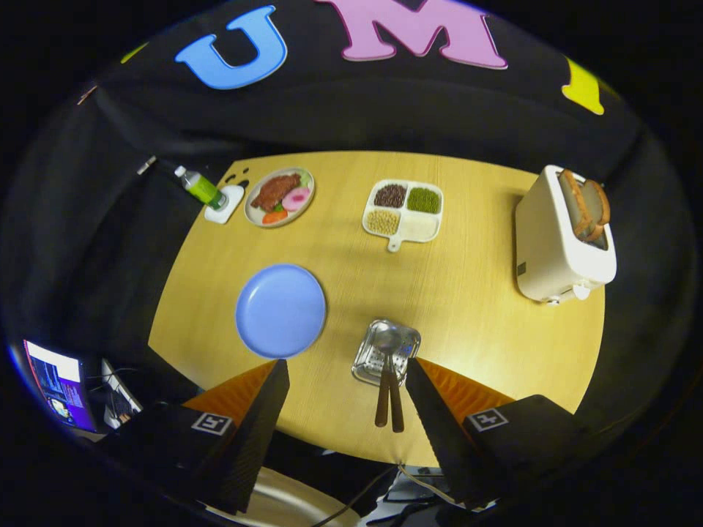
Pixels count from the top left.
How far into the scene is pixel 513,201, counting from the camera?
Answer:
44.3 cm
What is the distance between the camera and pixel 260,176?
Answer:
70.0 cm
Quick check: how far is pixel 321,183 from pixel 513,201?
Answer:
48.6 cm
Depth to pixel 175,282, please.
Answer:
58.0 cm
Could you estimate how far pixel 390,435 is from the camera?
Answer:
30.3 cm
